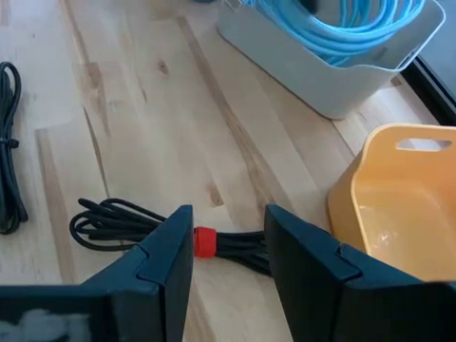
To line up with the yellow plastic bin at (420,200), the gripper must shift right.
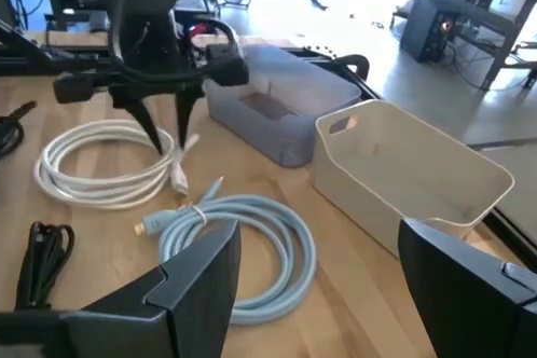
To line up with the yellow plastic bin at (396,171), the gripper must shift right.
